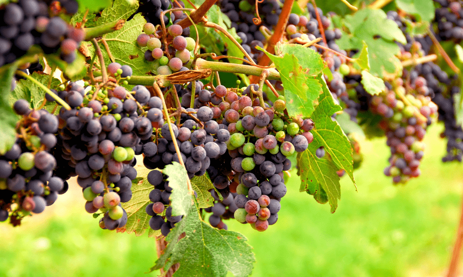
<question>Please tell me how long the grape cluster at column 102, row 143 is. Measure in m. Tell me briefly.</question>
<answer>Probably 0.113 metres.</answer>
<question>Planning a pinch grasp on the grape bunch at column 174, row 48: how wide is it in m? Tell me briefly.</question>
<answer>roughly 0.047 metres</answer>
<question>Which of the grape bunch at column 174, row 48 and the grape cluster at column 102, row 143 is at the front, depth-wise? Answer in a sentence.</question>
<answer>The grape cluster is nearer.</answer>
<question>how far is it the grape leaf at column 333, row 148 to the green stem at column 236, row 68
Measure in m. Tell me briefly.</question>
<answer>Around 0.111 metres, point to point.</answer>
